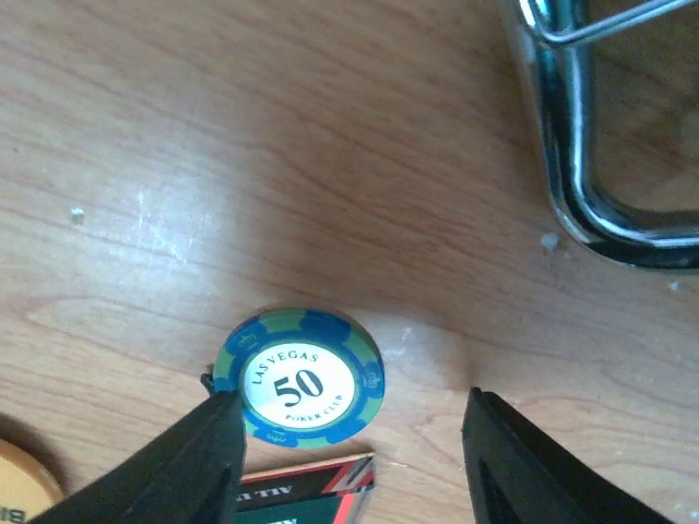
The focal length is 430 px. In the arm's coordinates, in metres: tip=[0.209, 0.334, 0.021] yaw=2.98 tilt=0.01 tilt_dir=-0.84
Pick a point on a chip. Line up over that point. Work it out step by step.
Chip: pixel (304, 368)
Going straight down, the gripper lands at: (355, 402)
Gap right in the image ≈ -0.012 m
Gap up in the image ≈ 0.009 m
Image right, in the arm's axes = (cos(yaw), sin(yaw)) = (cos(2.98), sin(2.98)) = (-0.987, 0.161)
Image up, in the arm's axes = (-sin(yaw), cos(yaw)) = (-0.161, -0.987)
Move = gap right · image right + gap up · image up = -0.012 · (-0.987, 0.161) + 0.009 · (-0.161, -0.987) = (0.010, -0.011) m
Target = tip + move = (0.209, 0.334) + (0.010, -0.011) = (0.219, 0.323) m
Length of the move = √(0.010² + (-0.011)²) = 0.015 m
Already lined up (within 0.02 m)? 0.015 < 0.02, so yes
